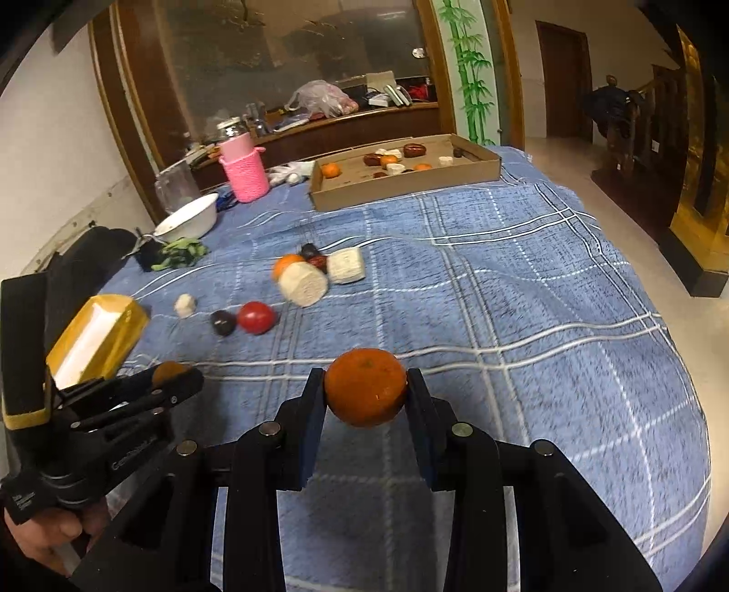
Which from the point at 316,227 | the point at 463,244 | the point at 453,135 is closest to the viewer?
the point at 463,244

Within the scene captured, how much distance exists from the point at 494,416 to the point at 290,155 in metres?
0.957

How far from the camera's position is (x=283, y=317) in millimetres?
249

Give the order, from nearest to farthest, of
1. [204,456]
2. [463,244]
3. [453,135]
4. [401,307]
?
[204,456]
[401,307]
[463,244]
[453,135]

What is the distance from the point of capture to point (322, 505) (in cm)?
12.6

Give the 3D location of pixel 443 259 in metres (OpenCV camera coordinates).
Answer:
(0.072, -0.040, 0.242)

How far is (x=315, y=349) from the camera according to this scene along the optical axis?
21.3 cm

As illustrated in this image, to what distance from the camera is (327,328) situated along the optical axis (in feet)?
0.744

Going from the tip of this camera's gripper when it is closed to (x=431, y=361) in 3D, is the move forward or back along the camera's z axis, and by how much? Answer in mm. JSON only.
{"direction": "forward", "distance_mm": 52}

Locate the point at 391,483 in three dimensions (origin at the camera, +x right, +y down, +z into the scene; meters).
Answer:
(0.016, 0.098, 0.130)

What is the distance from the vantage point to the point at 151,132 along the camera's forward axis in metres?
0.816

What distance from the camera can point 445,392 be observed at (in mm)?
163

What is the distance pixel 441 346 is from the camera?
189 millimetres

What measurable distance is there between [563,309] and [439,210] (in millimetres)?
187

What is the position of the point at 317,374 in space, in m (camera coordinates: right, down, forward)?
(-0.017, 0.028, 0.107)

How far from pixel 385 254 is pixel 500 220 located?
14.2 cm

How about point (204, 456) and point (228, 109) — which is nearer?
point (204, 456)

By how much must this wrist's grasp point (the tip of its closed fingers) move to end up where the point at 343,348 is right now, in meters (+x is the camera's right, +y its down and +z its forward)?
(-0.015, -0.003, 0.079)

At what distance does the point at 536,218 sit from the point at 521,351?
178 mm

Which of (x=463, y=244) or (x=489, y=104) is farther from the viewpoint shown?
(x=489, y=104)

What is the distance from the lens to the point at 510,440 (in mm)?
128

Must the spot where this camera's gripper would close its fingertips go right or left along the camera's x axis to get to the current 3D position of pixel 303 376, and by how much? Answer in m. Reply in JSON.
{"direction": "left", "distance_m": 0.044}

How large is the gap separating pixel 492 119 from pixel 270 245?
0.982m

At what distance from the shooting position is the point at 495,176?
0.368 meters

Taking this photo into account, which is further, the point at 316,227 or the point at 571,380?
the point at 316,227

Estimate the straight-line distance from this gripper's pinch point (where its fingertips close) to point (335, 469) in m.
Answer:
0.063

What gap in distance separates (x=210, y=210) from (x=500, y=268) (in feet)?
1.582
